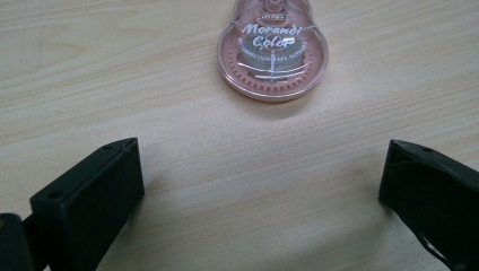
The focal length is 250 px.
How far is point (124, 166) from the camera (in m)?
0.075
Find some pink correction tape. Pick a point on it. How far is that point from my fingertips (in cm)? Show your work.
Where the fingertips would meet: at (260, 151), depth ≈ 11.4 cm
Pink correction tape: at (271, 44), depth ≈ 10.9 cm
Forward = object depth - fingertip depth = 10.9 - 11.4 = -0.5 cm
Right of the fingertips ≈ 0.5 cm
Down from the fingertips ≈ -4.8 cm
Straight-line distance = √(forward² + right² + down²) = √((-0.5)² + 0.5² + (-4.8)²) = 4.9 cm
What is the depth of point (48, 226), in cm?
5.5
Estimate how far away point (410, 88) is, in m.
0.119
